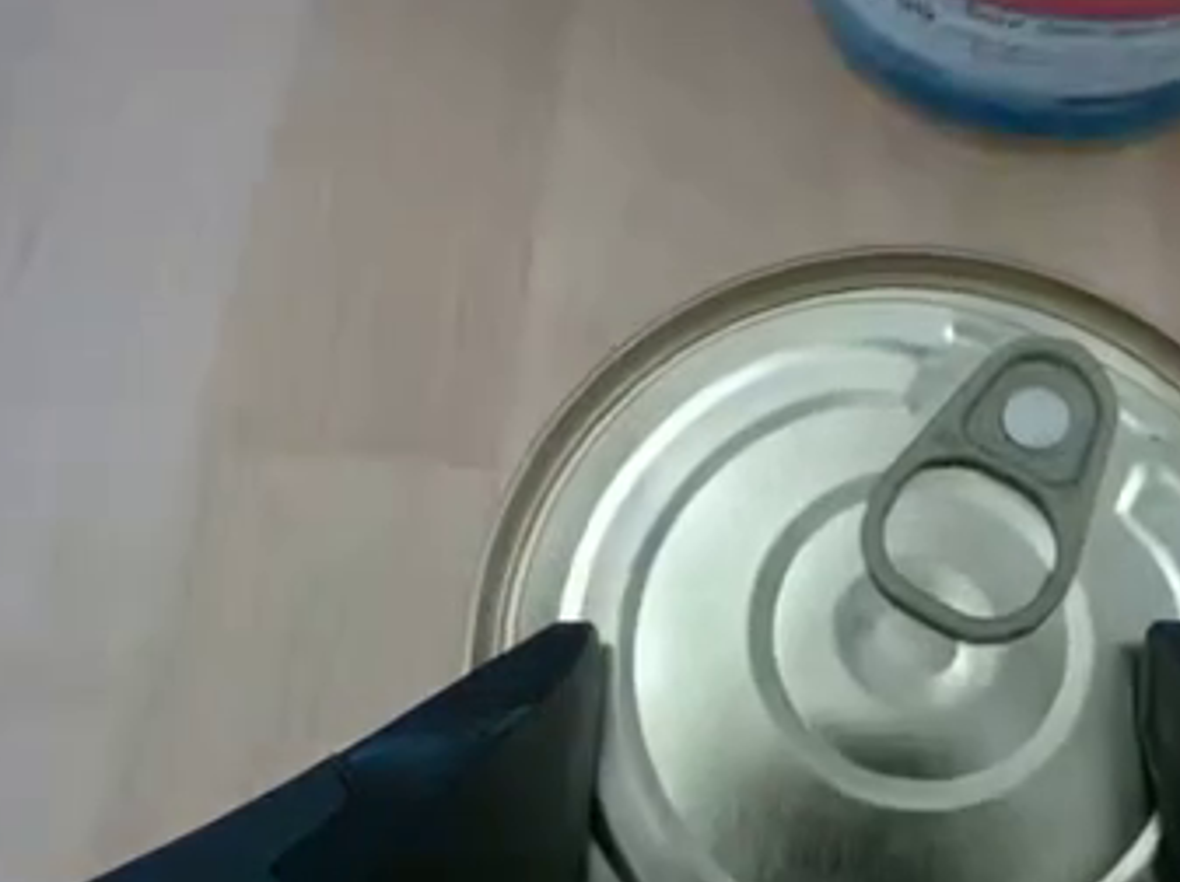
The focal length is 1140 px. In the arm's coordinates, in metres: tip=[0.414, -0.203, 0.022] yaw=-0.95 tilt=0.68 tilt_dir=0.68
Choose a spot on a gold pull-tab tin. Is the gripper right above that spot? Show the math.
Gold pull-tab tin: at (936, 670)
Spot straight below the gripper: (842, 686)
Offset right in the image ≈ 0.009 m
Offset up in the image ≈ 0.000 m
Image right, in the arm's axes = (cos(yaw), sin(yaw)) = (cos(-0.95), sin(-0.95)) = (0.582, -0.813)
Image up, in the arm's axes = (-sin(yaw), cos(yaw)) = (0.813, 0.582)
Move = offset right × image right + offset up × image up = 0.009 × (0.582, -0.813) + 0.000 × (0.813, 0.582) = (0.005, -0.007) m
Goal = tip + move = (0.414, -0.203) + (0.005, -0.007) = (0.419, -0.210) m
Distance to move = √(0.005² + (-0.007)²) = 0.009 m
Lined up (within 0.02 m)? 0.009 < 0.02, so yes
